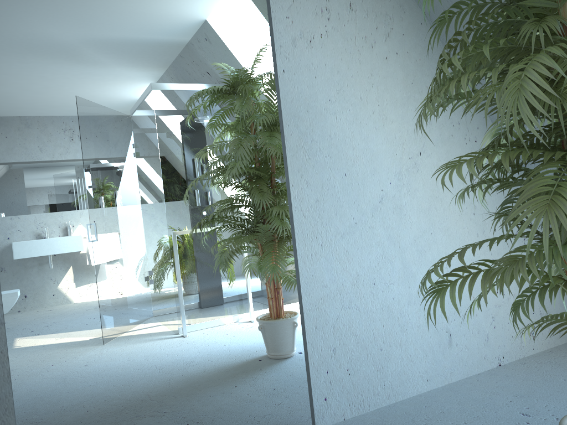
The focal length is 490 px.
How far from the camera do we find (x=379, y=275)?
2279 mm

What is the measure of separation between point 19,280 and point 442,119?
2.02 m

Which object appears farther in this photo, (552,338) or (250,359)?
(552,338)

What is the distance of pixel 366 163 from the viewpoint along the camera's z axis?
7.46ft

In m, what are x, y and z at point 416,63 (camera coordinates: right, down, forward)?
(0.66, -0.74, 2.43)

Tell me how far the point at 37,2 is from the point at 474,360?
2.50m

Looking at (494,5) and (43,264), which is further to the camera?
(43,264)

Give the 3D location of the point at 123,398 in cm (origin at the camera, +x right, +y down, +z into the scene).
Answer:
(-58, 67, 177)

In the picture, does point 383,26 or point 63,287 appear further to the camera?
point 383,26

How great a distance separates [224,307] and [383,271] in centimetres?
79

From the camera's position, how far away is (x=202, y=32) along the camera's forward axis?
196 centimetres

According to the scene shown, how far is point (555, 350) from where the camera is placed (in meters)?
2.76

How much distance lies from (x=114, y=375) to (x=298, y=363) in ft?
2.46

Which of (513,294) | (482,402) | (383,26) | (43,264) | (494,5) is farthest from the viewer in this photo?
(513,294)

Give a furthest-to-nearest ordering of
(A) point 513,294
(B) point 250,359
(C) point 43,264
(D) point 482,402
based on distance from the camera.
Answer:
(A) point 513,294, (D) point 482,402, (B) point 250,359, (C) point 43,264

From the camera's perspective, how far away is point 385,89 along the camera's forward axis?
7.68ft

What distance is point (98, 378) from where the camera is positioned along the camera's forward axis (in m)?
1.73

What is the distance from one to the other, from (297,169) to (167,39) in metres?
0.73

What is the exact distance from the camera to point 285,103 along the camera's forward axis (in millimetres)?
2094

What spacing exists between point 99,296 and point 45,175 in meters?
0.46

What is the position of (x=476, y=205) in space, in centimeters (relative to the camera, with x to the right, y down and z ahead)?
(101, -4, 258)

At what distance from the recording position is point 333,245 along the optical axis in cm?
217

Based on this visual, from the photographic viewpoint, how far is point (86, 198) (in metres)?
1.74
